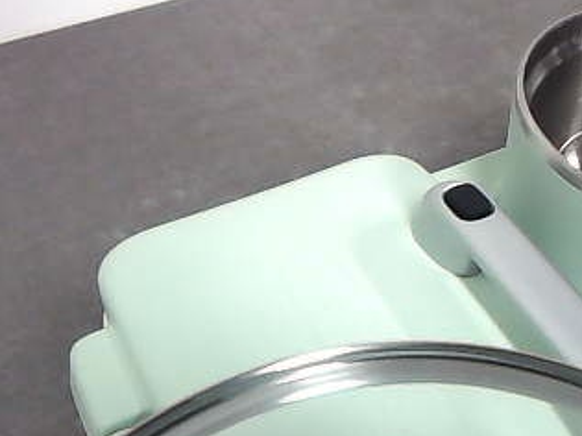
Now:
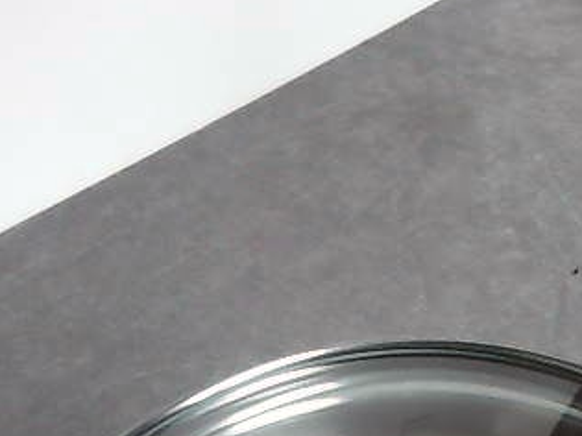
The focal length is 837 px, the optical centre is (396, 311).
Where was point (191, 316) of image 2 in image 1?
[541, 15]
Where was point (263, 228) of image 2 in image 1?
out of view
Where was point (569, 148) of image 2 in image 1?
out of view
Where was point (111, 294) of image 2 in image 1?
out of view
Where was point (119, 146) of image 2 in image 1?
out of view
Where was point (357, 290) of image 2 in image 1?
out of view
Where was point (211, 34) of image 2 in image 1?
out of view
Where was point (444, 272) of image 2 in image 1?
out of view
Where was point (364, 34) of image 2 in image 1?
out of view
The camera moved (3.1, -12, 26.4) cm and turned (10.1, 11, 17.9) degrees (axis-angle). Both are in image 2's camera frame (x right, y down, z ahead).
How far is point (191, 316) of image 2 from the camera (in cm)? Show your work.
Match in image 1: (541, 15)
Lens distortion: small
With the camera's turn undone = (541, 15) rotated by (-10.1, -11, -17.9) degrees = (308, 168)
Parallax in y = 168 - 316 = -148 px
Pixels from centre = 168 - 311 = -143 px
Depth = (focal length * move down - pixels from centre * move ahead) / parallax = (837 * (-12) - (-143) * 26.4) / (-148) = (-10044 - (-3775.2)) / (-148) = -6268.8 / (-148) = 42.4 cm
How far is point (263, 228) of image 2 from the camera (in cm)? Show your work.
Match in image 1: out of view, so can't triangulate
Depth ≈ 48.5 cm
